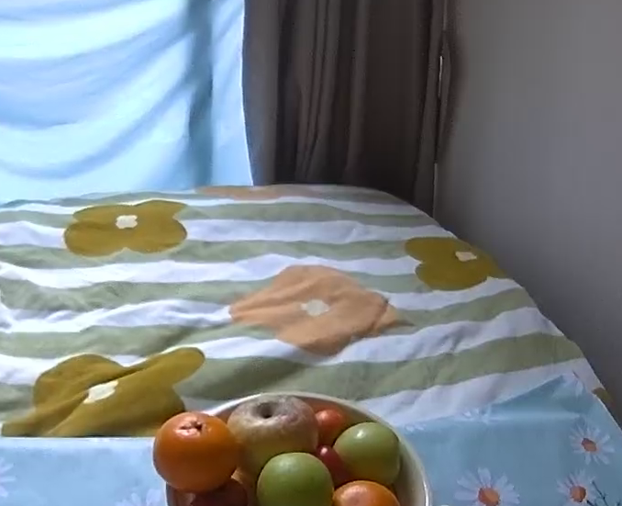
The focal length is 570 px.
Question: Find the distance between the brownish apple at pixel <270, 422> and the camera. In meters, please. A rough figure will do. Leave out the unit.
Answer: 0.4

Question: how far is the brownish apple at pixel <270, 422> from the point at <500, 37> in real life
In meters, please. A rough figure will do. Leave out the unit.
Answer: 1.3

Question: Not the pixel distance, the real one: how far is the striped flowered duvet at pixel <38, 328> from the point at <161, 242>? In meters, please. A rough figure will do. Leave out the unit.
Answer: 0.3

